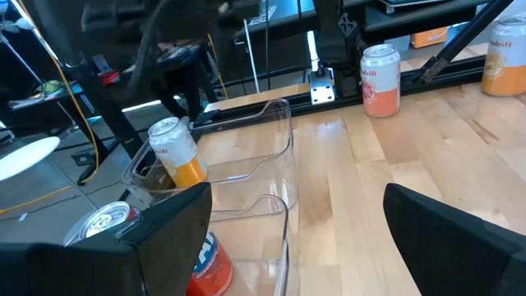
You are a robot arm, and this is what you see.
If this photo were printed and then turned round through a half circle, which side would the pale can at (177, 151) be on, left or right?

Right

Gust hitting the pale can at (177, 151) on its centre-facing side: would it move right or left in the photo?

Left

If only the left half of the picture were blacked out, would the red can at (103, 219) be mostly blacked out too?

Yes

